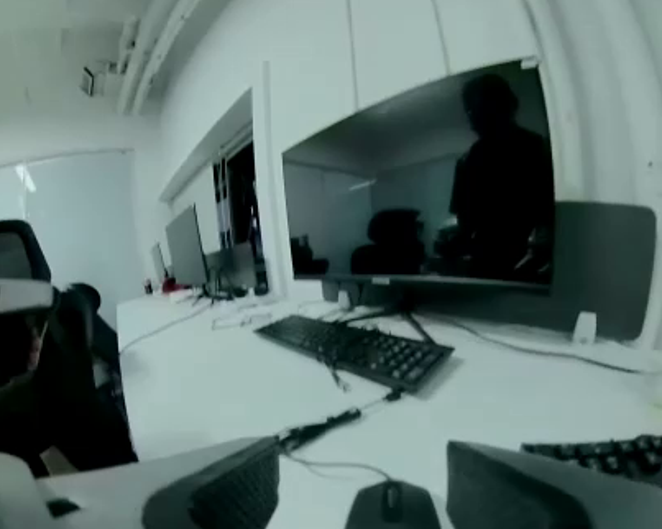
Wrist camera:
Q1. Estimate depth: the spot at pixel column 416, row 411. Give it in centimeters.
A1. about 23.9 centimeters

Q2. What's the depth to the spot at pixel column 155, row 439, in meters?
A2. about 0.238 meters

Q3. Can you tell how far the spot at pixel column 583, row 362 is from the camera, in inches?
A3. about 9.7 inches

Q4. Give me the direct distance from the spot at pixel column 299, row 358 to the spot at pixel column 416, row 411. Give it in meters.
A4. about 0.245 meters

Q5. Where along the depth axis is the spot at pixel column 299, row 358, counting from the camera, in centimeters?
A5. about 42.8 centimeters

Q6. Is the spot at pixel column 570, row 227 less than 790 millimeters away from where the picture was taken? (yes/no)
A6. yes

